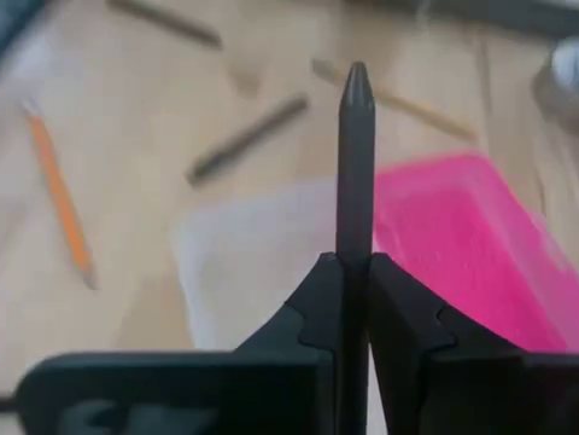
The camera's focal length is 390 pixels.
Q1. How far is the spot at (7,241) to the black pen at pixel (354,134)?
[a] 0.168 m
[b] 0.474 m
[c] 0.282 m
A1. c

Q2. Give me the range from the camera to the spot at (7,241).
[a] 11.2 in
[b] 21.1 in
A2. a

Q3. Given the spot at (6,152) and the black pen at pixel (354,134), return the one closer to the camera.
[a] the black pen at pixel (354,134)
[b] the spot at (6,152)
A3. a

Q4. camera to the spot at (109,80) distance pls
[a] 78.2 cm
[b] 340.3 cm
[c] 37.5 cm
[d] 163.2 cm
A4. c

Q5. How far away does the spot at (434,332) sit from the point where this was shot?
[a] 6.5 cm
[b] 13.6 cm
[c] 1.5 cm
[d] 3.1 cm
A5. a

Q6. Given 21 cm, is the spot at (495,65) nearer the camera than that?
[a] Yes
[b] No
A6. b

